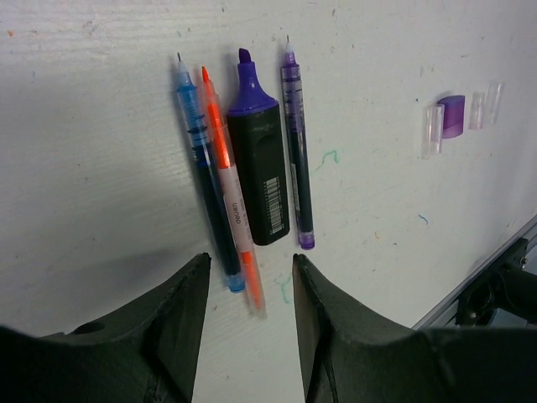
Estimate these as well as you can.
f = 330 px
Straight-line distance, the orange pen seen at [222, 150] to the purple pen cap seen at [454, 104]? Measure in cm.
21.1 centimetres
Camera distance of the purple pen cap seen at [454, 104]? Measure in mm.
264 millimetres
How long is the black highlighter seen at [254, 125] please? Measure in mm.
99 millimetres
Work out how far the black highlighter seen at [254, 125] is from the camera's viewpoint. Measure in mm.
152 millimetres
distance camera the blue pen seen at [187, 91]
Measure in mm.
137 millimetres
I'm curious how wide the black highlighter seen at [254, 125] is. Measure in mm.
25 millimetres
